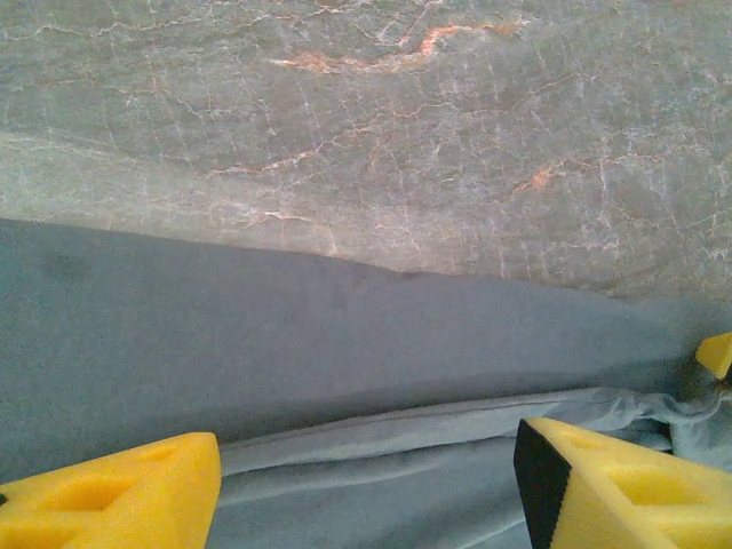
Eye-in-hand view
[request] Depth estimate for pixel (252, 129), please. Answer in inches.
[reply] ~9 in
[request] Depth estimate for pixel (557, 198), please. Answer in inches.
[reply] ~12 in
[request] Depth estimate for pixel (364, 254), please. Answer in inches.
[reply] ~10 in
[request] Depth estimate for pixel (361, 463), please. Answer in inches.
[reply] ~9 in
